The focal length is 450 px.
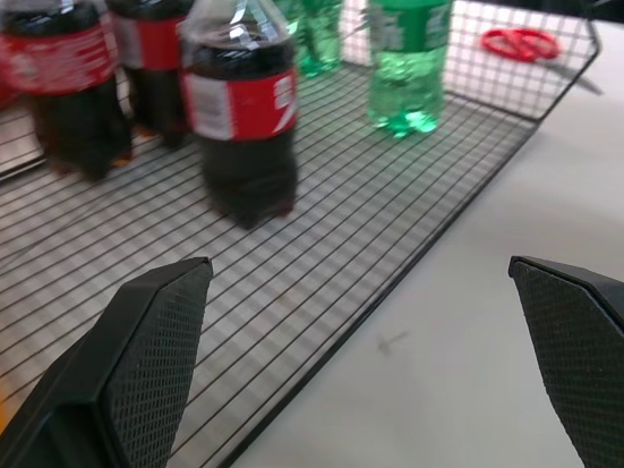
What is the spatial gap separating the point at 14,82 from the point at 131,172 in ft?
0.293

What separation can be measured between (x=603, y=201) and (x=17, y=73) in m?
0.382

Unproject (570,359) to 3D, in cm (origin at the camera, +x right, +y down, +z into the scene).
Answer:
(4.7, 2.3, 8.0)

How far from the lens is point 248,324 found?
22.8 centimetres

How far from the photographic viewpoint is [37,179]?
0.318 m

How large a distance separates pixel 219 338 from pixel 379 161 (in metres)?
0.185

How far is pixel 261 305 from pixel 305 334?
30mm

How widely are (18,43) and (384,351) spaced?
0.833 feet

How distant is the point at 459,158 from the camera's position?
0.344m

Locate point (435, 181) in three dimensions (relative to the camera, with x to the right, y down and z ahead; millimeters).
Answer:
(89, -38, 320)

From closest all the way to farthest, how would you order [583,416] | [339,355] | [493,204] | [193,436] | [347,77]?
[583,416] < [193,436] < [339,355] < [493,204] < [347,77]

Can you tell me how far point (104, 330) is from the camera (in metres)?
0.068

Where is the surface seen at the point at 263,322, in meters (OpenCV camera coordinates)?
(-0.025, 0.045, 0.229)

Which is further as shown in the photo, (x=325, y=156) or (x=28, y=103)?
(x=325, y=156)

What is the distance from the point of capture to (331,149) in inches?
13.80

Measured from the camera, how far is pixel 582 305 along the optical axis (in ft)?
0.248

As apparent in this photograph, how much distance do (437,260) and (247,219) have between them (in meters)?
0.115

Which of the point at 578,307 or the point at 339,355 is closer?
the point at 578,307

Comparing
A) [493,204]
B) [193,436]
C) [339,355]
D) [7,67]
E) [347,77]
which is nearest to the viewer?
[193,436]

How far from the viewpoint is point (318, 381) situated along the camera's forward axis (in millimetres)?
205

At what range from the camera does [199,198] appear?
11.94 inches

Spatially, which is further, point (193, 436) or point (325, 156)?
point (325, 156)

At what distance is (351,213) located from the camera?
29.2cm
